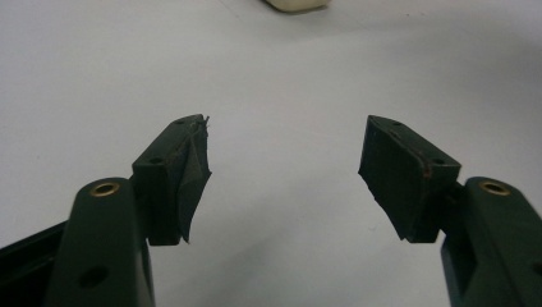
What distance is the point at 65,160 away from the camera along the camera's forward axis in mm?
151

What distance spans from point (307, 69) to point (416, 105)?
0.093m

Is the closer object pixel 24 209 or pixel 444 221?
pixel 444 221

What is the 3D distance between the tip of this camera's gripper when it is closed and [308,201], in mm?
59

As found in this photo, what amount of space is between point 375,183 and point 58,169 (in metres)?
0.159

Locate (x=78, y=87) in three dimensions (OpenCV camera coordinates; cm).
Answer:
(-13.1, -4.5, 18.7)

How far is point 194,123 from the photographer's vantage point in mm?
101

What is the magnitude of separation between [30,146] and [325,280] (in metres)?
0.174

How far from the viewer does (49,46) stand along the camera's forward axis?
0.693 ft

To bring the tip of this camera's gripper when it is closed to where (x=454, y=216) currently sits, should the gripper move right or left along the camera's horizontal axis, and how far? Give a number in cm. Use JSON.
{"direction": "right", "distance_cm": 4.5}

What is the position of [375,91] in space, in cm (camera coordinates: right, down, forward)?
(8.6, -5.1, 22.8)

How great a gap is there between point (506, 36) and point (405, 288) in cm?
36.2

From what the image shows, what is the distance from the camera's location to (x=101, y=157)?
15.5cm

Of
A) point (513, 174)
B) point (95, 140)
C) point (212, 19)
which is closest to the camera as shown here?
point (95, 140)

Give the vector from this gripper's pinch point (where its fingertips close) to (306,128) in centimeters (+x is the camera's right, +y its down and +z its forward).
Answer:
(1.9, -1.3, 8.3)

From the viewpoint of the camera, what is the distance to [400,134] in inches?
3.60

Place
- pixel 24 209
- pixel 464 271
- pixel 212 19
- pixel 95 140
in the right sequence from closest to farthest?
1. pixel 464 271
2. pixel 24 209
3. pixel 95 140
4. pixel 212 19

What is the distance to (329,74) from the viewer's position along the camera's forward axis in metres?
0.235

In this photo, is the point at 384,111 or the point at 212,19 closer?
the point at 384,111

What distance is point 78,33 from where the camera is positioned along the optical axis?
0.742 ft

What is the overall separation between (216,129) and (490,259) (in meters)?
0.152

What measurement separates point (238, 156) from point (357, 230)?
0.079m

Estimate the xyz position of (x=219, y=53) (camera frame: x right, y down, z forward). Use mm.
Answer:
(-44, -85, 233)

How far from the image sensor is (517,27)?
1.159ft

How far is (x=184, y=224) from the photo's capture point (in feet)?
0.284

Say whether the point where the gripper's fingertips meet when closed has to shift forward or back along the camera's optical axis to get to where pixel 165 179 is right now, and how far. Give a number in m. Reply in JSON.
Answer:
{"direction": "back", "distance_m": 0.033}

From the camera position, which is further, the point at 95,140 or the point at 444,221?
the point at 95,140
